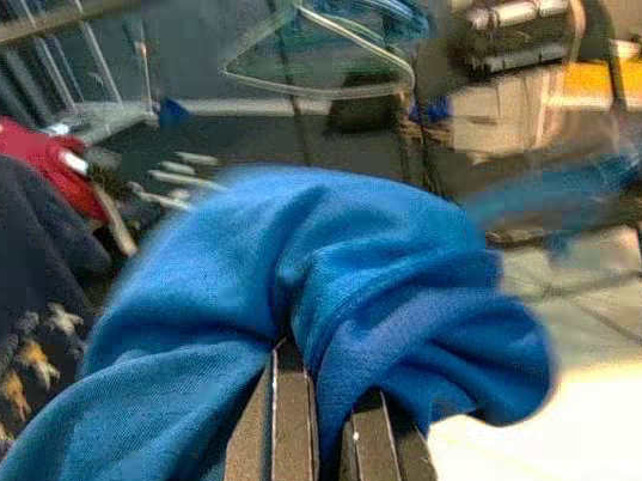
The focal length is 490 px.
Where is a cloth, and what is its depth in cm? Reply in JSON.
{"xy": [374, 269], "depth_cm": 8.9}
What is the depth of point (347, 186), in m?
0.11
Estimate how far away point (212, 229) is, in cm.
12.3
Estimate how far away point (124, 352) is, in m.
0.12
